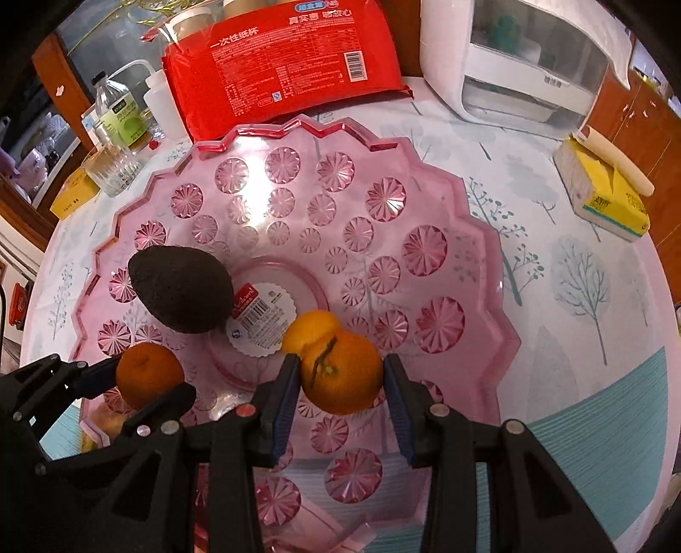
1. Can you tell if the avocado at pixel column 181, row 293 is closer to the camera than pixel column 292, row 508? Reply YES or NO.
NO
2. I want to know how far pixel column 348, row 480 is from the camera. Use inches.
Roughly 3.7 in.
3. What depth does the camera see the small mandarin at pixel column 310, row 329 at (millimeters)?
135 mm.
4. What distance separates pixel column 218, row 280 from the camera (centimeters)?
Maybe 14.3 cm.
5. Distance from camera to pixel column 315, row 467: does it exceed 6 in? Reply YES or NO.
NO
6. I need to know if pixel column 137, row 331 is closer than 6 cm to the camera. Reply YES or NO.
NO
